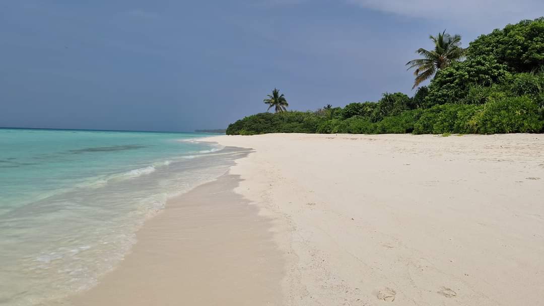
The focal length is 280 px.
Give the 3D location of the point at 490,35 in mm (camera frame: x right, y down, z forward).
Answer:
(19948, -10745, 25578)

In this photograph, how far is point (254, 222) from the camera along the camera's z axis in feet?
12.5

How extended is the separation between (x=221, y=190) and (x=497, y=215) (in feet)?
15.1

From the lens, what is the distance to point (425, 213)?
11.8 feet

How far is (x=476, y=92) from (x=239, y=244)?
22094 millimetres

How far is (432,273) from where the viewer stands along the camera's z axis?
88.2 inches

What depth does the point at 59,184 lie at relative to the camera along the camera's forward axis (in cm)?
679

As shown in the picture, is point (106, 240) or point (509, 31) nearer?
point (106, 240)

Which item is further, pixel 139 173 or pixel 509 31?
pixel 509 31

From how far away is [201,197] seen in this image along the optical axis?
543 centimetres

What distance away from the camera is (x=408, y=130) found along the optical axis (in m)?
20.4

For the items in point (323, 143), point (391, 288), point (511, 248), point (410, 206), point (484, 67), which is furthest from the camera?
point (484, 67)

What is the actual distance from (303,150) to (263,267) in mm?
11950

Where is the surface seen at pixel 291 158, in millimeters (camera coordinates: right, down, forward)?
(775, 226, 10906)

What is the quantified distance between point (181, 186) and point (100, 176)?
10.2 feet

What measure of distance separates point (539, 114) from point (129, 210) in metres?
15.8

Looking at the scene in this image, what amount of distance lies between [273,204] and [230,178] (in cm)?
289

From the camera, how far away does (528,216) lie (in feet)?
10.5

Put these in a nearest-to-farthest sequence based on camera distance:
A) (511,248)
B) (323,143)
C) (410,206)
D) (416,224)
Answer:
(511,248) < (416,224) < (410,206) < (323,143)

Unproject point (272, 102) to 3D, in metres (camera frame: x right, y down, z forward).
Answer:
(0.17, -11.02, 61.56)

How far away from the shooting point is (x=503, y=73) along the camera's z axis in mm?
20859

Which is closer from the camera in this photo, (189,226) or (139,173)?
(189,226)

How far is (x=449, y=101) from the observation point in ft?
71.1
